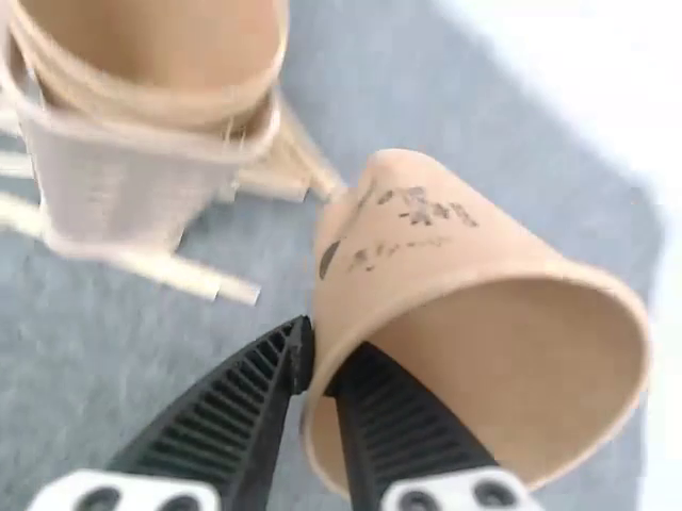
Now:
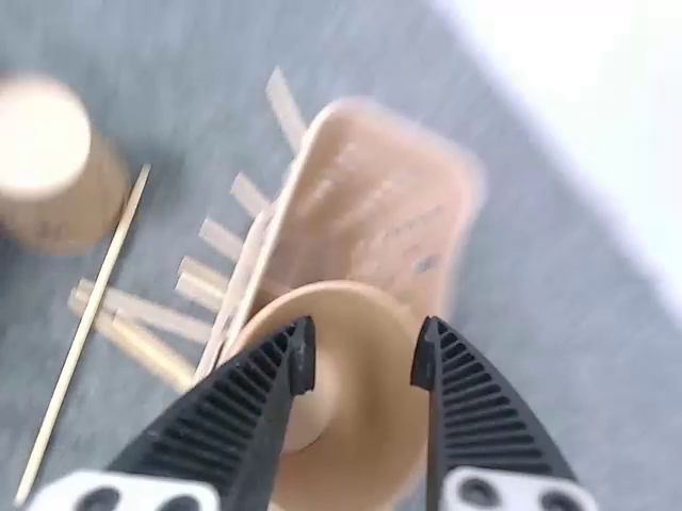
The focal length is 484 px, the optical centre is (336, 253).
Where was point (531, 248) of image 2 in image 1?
[354, 53]
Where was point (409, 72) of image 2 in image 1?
out of view
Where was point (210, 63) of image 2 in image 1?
out of view
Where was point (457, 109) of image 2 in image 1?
out of view
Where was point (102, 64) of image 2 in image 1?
out of view
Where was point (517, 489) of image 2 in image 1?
on the gripper
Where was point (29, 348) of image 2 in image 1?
out of view
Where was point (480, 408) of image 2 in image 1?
on the gripper
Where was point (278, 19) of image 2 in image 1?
out of view
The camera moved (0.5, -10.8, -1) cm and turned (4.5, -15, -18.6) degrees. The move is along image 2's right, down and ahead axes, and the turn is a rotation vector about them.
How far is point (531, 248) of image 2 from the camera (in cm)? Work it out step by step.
In image 1: (354, 53)
Lens distortion: small
Without the rotation = (354, 53) rotated by (-4.5, 15, 18.6) degrees = (541, 122)
Parallax in y = 122 - 248 = -126 px
Pixels from centre = 122 - 253 = -131 px
Depth = (focal length * move down - pixels from centre * move ahead) / parallax = (484 * (-10.8) - (-131) * (-1)) / (-126) = (-5227.2 - 131) / (-126) = -5358.2 / (-126) = 42.5 cm
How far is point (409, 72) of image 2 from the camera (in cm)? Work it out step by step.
In image 1: out of view, so can't triangulate
Depth ≈ 42.4 cm
